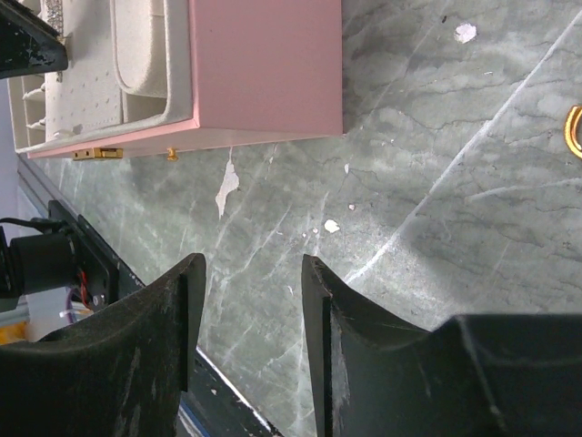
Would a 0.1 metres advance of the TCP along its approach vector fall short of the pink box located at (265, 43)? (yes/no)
no
